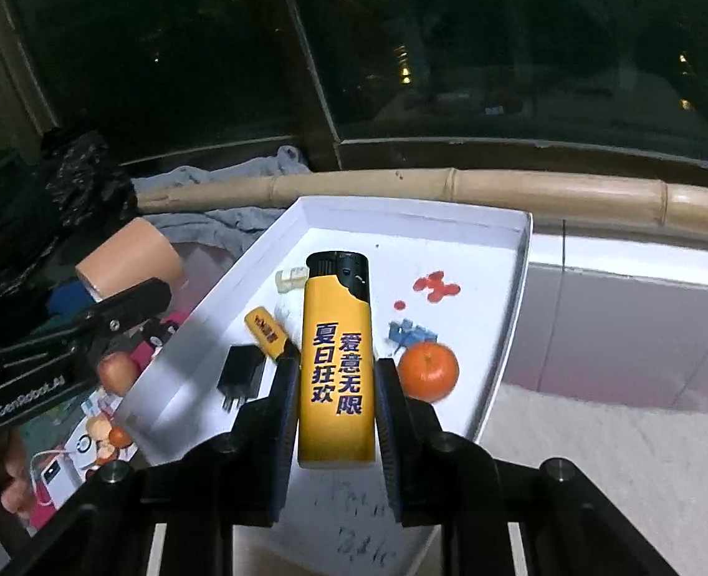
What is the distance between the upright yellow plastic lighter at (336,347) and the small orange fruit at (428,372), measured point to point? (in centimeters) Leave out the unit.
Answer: 13.4
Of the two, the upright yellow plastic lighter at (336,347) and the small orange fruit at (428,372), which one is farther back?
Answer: small orange fruit
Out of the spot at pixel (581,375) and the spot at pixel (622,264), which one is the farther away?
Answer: spot at pixel (581,375)
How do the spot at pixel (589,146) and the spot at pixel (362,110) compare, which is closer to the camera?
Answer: spot at pixel (589,146)
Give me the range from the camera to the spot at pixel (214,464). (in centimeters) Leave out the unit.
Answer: 6.7
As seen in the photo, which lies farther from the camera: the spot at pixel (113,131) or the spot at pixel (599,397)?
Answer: spot at pixel (113,131)
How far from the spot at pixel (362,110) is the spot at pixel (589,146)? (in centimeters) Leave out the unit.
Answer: 25.9
